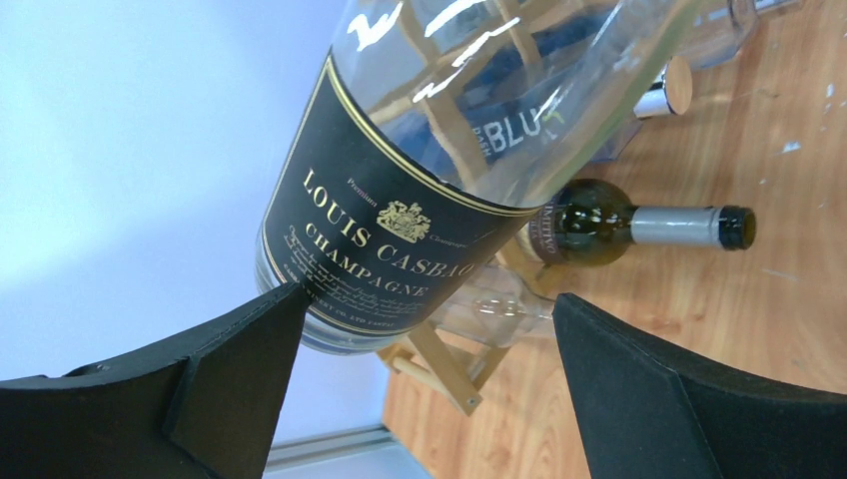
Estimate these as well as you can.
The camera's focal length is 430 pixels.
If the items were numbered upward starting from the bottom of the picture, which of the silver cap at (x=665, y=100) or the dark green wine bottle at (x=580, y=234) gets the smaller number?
the dark green wine bottle
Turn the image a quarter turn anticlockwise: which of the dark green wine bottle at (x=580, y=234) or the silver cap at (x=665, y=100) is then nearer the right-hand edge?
the dark green wine bottle
